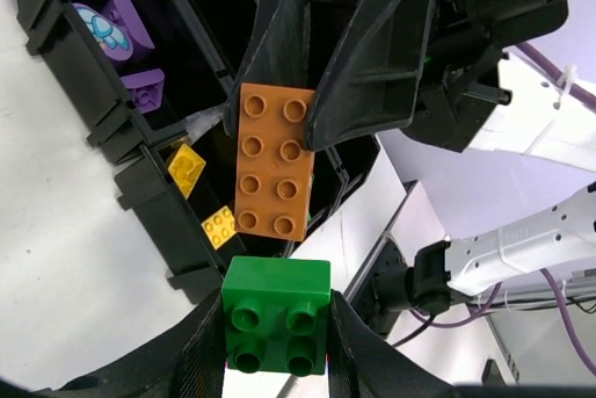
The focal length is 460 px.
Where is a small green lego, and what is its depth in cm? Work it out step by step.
Location: (276, 317)
Edges: (270, 372), (278, 257)
Span in pixels = √((278 − 270)² + (372 − 257)²) = 115 px
True span ≈ 3.5 cm
Depth = focal length × true span ÷ span in pixels = 460 × 3.5 ÷ 115 = 14.0 cm
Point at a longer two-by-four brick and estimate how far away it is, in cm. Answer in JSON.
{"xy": [275, 160], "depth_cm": 18.6}
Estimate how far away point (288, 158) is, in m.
0.183
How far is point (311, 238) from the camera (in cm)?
61.5
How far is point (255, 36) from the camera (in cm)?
19.6
